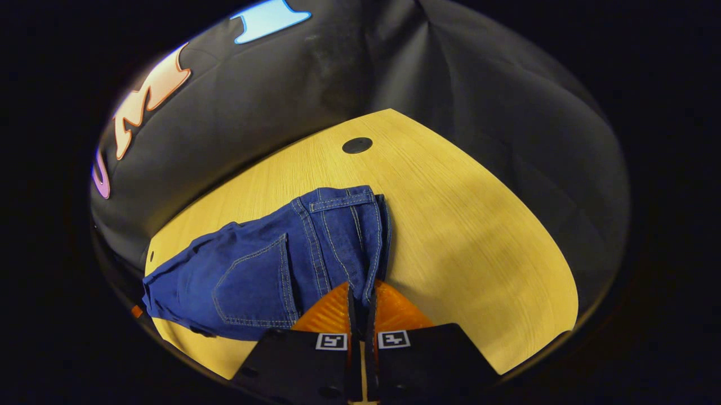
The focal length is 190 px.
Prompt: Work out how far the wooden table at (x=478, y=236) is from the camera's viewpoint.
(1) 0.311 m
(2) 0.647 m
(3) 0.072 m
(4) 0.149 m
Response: 4

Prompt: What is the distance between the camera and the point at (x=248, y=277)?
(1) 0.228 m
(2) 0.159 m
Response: 2

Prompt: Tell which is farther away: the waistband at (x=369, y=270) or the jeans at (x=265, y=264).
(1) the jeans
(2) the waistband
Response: 1

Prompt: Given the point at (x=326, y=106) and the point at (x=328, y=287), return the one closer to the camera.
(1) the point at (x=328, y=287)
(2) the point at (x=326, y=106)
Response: 1

